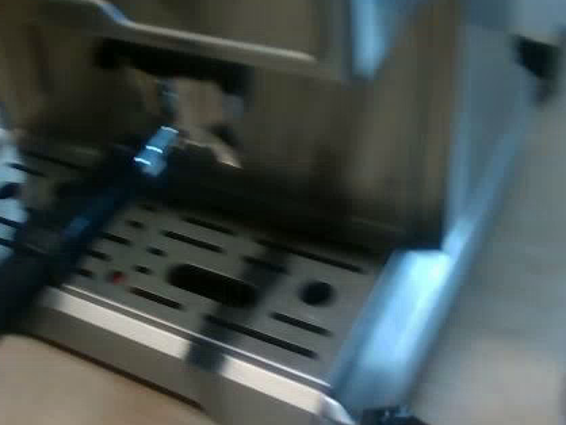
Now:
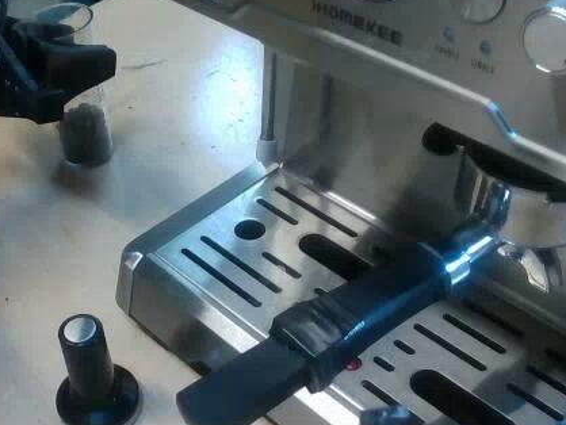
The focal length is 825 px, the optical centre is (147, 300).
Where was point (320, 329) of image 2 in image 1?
[47, 231]
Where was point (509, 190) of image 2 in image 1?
[169, 82]
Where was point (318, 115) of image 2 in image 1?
[37, 75]
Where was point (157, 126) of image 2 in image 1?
out of view
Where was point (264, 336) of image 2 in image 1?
hidden
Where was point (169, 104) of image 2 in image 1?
out of view
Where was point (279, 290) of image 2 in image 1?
hidden
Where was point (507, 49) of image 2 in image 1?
out of view
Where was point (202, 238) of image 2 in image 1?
out of view
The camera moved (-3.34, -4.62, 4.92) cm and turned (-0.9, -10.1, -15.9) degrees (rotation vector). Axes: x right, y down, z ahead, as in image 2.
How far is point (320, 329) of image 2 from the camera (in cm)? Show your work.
In image 1: (47, 231)
Lens distortion: small
Corrected for the turn = (47, 231) rotated by (0.9, 10.1, 15.9) degrees = (216, 214)
Shift in y = 214 - 329 = -115 px
Pixels from centre = 214 - 300 = -86 px
Depth = (focal length * move down - pixels from centre * move ahead) / shift = (825 * (-4.62) - (-86) * 4.92) / (-115) = (-3811.5 - (-423.12)) / (-115) = -3388.38 / (-115) = 29.5 cm
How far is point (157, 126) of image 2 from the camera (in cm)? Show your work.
In image 1: out of view, so can't triangulate
Depth ≈ 68.4 cm
